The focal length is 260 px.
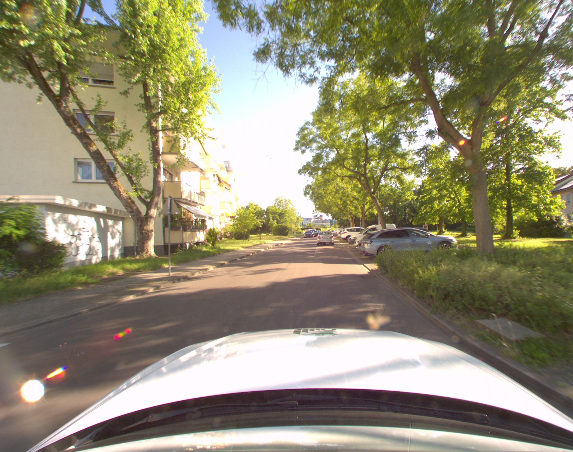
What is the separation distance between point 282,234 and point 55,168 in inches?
1743

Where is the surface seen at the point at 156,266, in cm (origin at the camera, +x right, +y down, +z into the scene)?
(-570, 178, 1228)

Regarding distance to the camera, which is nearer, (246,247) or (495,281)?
(495,281)

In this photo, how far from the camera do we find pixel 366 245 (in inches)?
511

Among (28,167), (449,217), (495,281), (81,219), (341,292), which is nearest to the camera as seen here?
(495,281)

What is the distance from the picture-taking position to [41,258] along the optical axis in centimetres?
883

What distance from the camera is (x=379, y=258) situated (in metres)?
9.25

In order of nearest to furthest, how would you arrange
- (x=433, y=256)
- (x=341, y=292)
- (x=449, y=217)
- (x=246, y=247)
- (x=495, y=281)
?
(x=495, y=281) → (x=341, y=292) → (x=433, y=256) → (x=246, y=247) → (x=449, y=217)

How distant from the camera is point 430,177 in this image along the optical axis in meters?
8.95

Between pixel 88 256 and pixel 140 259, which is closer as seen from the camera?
pixel 88 256

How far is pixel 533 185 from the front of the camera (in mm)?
21170

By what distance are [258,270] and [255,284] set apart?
10.1ft

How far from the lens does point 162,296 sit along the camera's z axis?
288 inches

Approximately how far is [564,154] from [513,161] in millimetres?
3432

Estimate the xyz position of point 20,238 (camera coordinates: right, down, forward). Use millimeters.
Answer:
(-7481, 352, 8245)

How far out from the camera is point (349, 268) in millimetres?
10917

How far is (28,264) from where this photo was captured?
331 inches

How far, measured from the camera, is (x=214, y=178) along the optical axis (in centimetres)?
4636

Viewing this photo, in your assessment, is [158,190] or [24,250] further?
[158,190]

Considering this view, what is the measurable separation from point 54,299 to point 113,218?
902 cm

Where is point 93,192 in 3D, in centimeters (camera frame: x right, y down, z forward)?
(-1089, -187, 1624)

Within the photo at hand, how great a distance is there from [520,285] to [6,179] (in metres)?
22.5

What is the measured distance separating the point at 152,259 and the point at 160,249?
271cm
